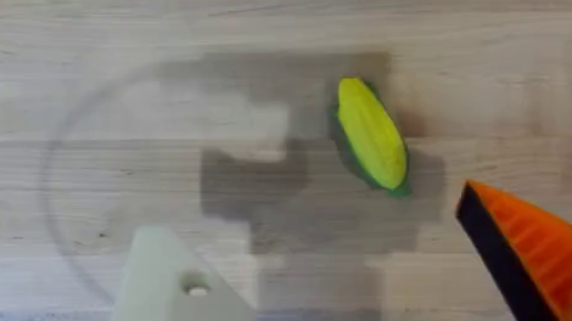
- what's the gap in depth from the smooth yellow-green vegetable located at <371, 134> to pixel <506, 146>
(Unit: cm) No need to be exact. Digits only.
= 5
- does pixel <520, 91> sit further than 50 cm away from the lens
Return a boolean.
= False
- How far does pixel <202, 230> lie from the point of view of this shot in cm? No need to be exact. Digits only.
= 34
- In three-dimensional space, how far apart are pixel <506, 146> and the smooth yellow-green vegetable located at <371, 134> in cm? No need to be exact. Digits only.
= 12
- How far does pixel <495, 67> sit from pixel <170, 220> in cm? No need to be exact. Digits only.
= 27
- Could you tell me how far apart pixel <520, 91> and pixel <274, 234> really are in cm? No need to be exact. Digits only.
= 21
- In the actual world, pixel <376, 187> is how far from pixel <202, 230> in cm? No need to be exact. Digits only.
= 14
